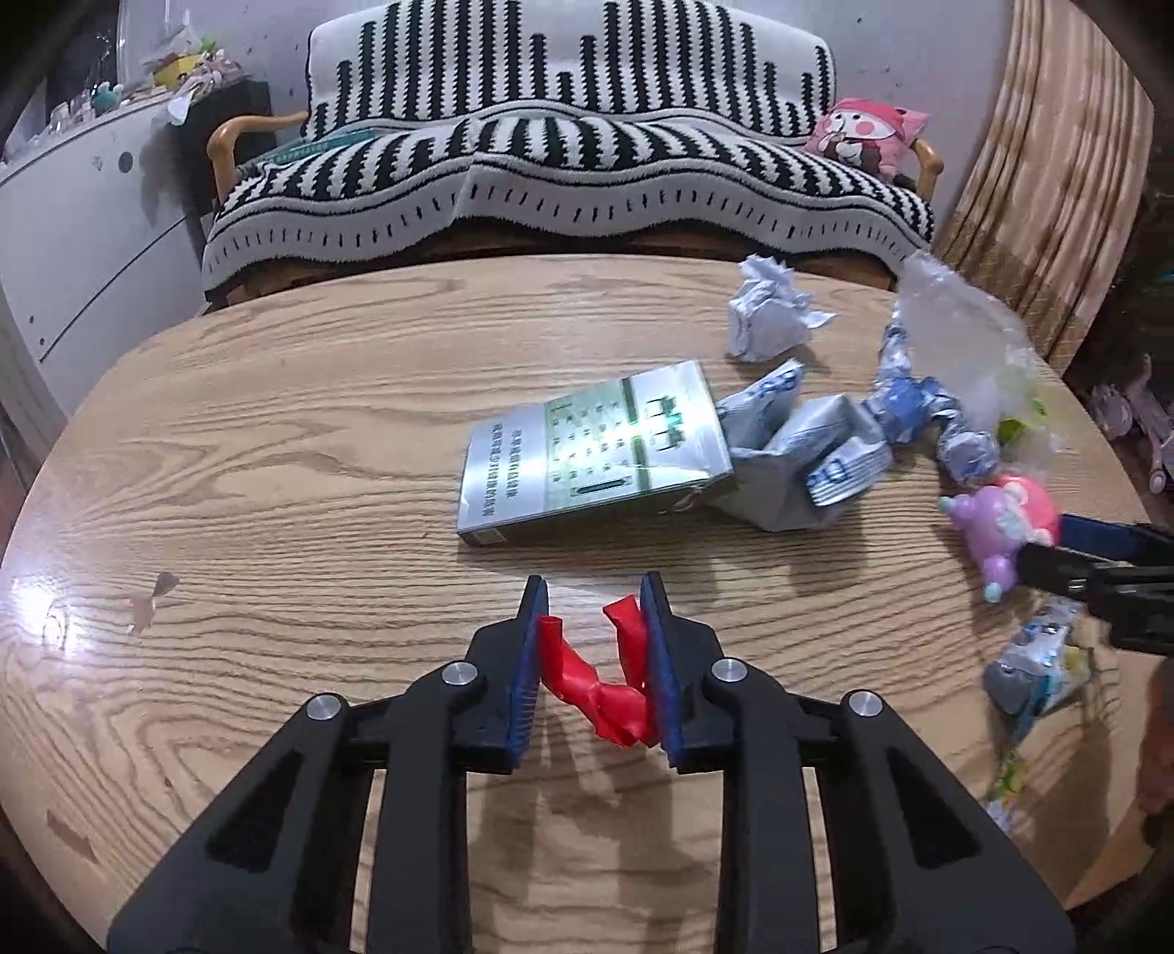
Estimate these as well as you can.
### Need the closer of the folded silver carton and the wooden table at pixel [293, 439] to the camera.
The folded silver carton.

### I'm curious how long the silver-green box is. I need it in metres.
0.101 m.

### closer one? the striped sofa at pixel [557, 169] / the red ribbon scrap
The red ribbon scrap.

